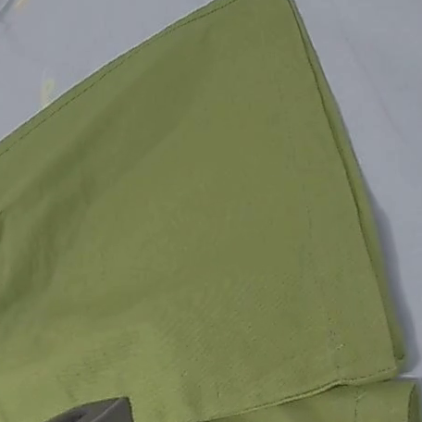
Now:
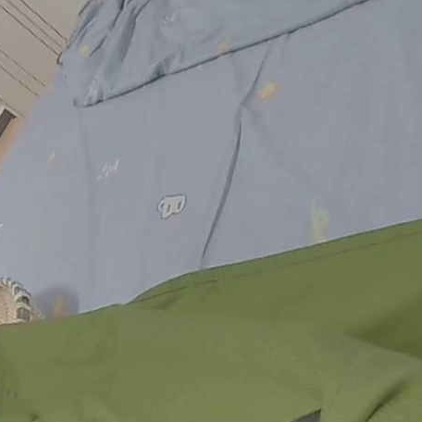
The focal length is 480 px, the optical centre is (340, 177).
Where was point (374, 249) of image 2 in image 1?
[87, 92]
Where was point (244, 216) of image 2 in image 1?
out of view
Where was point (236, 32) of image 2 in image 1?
out of view
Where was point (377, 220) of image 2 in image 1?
[94, 68]
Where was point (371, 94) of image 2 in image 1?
out of view
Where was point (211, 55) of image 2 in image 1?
out of view
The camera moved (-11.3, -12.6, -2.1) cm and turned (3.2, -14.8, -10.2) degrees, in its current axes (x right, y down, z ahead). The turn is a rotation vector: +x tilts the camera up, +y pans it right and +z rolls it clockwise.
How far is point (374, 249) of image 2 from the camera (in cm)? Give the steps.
In image 1: (87, 92)
Lens distortion: too large to triangulate
Depth by eye ≈ 38.9 cm
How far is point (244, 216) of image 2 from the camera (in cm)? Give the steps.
In image 1: out of view, so can't triangulate
Depth by eye ≈ 49.8 cm
